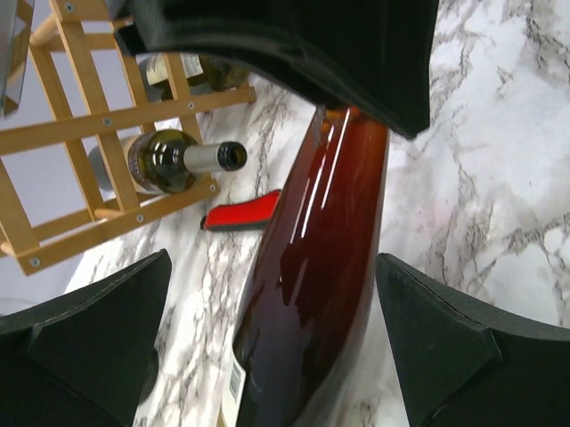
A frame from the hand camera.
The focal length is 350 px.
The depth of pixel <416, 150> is 310 mm.
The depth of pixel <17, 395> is 66 mm.
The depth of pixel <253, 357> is 174 mm.
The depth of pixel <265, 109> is 479 mm.
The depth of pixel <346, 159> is 152 mm.
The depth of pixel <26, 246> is 312 mm.
